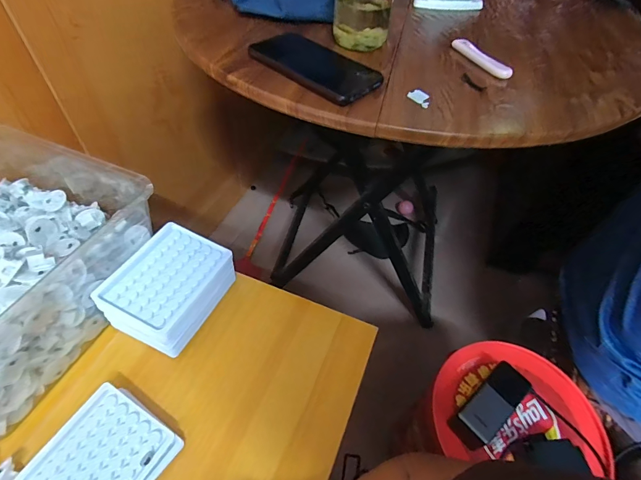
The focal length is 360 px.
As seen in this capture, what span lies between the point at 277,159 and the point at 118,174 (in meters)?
0.945

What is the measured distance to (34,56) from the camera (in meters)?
0.527

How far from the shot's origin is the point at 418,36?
51.0 centimetres

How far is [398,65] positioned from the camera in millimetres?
450

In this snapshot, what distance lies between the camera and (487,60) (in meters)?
0.455

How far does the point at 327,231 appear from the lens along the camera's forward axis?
2.787 ft

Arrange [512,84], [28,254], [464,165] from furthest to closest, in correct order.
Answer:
[464,165] → [512,84] → [28,254]

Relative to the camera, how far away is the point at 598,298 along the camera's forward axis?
0.580m

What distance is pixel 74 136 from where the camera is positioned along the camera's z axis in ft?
2.045

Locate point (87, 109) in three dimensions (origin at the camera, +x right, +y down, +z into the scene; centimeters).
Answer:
(-41.4, -23.3, 63.6)

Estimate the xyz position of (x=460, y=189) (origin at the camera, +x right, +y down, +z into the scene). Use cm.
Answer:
(50.6, -18.4, 129.3)

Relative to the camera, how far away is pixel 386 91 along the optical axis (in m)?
0.410

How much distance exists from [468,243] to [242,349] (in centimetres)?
110.7

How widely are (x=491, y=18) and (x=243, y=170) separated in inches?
34.94

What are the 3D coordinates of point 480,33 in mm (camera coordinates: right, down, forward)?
(235, -304, 525)

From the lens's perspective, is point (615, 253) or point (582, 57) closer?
point (582, 57)

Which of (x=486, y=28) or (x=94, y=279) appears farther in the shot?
(x=486, y=28)

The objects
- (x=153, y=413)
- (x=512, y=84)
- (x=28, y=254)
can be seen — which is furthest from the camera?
(x=512, y=84)

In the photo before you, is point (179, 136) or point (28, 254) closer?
point (28, 254)

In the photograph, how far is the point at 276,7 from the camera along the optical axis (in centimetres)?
50.0

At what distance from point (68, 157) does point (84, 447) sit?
335mm

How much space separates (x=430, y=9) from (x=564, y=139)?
332 millimetres

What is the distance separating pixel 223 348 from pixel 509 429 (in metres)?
0.452
